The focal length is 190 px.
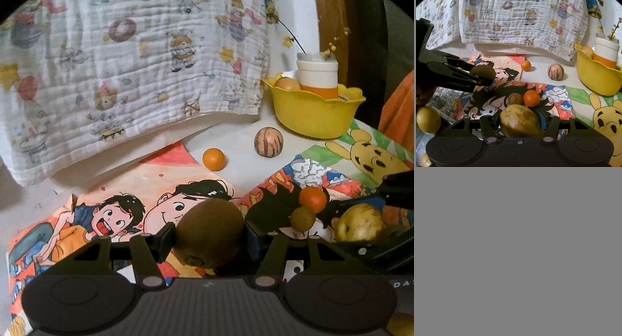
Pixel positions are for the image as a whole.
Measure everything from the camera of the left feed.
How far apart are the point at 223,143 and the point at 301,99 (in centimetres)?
16.1

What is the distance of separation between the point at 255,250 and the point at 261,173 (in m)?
0.17

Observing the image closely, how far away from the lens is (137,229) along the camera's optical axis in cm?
21.4

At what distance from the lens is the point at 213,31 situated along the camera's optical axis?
226 millimetres

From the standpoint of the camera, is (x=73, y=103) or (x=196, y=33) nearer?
(x=73, y=103)

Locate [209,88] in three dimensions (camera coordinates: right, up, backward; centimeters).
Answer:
(0.1, 14.1, -27.5)

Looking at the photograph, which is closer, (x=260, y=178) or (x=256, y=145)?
(x=260, y=178)

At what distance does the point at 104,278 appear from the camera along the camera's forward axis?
55mm

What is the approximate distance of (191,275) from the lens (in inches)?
6.37

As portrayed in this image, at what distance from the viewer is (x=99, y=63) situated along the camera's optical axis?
0.17 meters

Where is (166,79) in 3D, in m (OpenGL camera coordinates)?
(-0.058, 0.137, -0.234)

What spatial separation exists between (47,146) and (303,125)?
1.267 feet

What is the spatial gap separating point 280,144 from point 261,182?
0.08m

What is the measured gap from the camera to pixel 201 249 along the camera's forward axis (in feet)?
0.42

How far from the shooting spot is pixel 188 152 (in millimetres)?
334

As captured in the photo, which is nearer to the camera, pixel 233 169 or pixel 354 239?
pixel 354 239

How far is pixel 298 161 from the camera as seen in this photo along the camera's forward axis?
0.28 metres

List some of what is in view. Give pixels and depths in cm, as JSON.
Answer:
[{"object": "cartoon poster", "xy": [124, 196], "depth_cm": 25.9}, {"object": "brown kiwi", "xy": [210, 232], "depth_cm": 13.0}]
